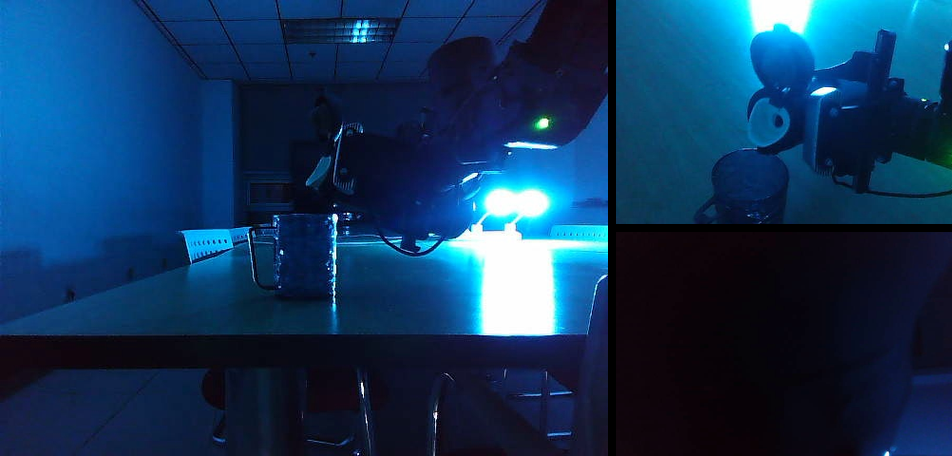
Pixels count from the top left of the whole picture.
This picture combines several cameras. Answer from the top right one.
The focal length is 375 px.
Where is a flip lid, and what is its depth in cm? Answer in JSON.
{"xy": [782, 59], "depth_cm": 32.2}
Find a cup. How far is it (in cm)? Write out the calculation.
Location: (749, 212)
Edges: (708, 200), (784, 211)
Apparent size = √((784 - 708)² + (211 - 200)²) = 77 px
Actual size ≈ 7.9 cm
Depth = focal length · actual size / apparent size = 375 · 7.9 / 77 = 38.5 cm
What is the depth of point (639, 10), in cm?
92.2
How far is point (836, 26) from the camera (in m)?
0.944
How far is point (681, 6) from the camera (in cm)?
96.2
